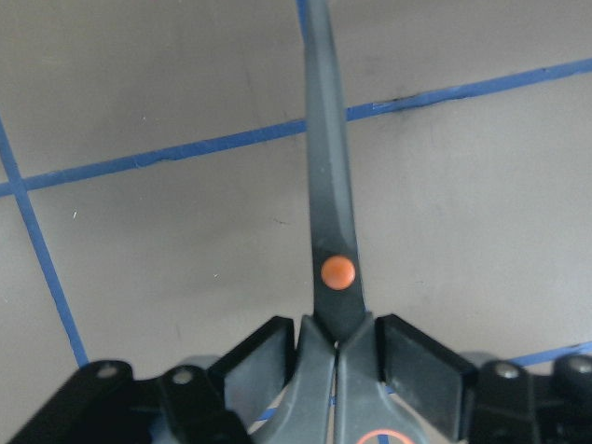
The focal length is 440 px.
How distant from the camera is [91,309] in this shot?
13.70 inches

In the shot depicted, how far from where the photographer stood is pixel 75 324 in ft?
1.150

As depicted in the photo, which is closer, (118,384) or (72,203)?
(118,384)

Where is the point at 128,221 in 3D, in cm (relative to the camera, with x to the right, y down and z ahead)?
(-12.7, 0.0, 33.3)

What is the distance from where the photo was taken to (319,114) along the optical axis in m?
0.133

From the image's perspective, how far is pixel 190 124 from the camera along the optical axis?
0.317m

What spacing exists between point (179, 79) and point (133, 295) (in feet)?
0.555

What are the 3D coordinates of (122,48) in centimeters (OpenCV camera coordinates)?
(-12.0, -12.1, 30.3)

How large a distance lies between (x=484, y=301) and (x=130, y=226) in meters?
0.289

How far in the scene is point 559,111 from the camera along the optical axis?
32.2cm

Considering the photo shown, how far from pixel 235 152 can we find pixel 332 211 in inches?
8.01

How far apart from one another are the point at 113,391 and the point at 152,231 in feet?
0.819

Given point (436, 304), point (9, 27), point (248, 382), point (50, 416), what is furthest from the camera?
point (436, 304)

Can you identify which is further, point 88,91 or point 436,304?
point 436,304

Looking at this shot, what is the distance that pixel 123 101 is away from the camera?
0.312 m

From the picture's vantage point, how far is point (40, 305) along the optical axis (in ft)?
1.133

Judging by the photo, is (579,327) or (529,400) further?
(579,327)

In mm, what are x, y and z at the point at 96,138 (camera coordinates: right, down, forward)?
(-144, -60, 317)

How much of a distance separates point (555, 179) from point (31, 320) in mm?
426

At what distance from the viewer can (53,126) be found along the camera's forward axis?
31.5 cm

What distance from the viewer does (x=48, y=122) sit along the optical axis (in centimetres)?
31.4

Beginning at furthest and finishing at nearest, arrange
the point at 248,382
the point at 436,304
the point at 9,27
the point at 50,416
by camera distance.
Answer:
the point at 436,304
the point at 9,27
the point at 248,382
the point at 50,416

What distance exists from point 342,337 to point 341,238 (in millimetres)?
31
